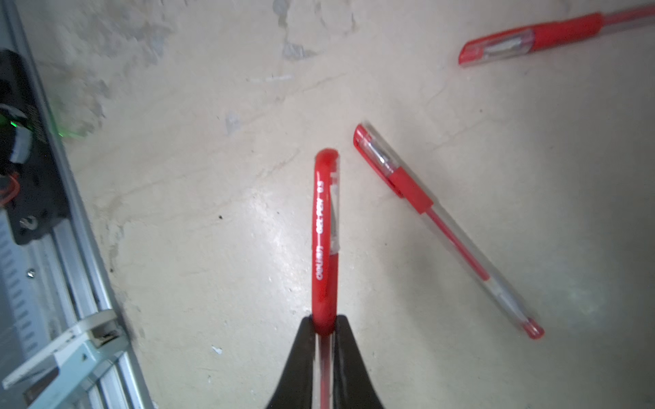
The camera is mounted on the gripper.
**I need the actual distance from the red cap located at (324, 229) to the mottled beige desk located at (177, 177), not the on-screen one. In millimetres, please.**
It comes to 176 millimeters.

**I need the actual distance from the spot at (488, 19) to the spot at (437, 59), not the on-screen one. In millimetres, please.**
It comes to 35 millimeters.

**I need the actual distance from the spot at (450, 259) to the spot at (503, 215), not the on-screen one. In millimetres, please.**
It comes to 38 millimeters.

